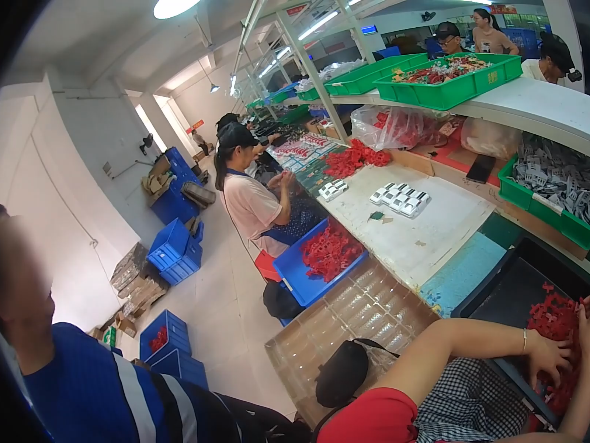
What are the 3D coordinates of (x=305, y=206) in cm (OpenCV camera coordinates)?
(5.9, -8.6, 133.5)

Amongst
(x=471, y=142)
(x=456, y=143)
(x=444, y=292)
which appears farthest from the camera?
(x=456, y=143)

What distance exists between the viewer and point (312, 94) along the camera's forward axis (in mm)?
1272

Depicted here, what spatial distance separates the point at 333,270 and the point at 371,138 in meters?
0.618

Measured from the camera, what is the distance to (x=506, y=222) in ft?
1.574

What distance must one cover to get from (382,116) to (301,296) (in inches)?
37.03

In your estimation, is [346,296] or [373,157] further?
[373,157]

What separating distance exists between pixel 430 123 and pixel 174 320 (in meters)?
2.525

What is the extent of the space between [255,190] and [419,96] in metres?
0.801

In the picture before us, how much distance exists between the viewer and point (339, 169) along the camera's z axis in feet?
3.879

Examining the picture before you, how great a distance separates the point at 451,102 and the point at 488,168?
38.5 cm

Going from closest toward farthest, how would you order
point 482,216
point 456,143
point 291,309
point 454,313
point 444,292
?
point 454,313 → point 444,292 → point 482,216 → point 456,143 → point 291,309

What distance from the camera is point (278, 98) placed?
6.943ft

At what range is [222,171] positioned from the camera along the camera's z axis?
1.095 m

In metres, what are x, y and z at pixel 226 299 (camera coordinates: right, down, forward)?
(-0.681, 0.748, 2.050)

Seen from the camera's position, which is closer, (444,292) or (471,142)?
(444,292)

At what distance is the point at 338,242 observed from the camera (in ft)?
3.633

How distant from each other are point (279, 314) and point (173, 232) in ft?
6.556

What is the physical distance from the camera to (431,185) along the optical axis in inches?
30.47

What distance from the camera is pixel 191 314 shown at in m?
2.035

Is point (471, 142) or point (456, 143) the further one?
point (456, 143)

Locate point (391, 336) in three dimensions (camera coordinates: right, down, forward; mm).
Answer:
(326, 410, 682)

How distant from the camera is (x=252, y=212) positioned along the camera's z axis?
1104 millimetres
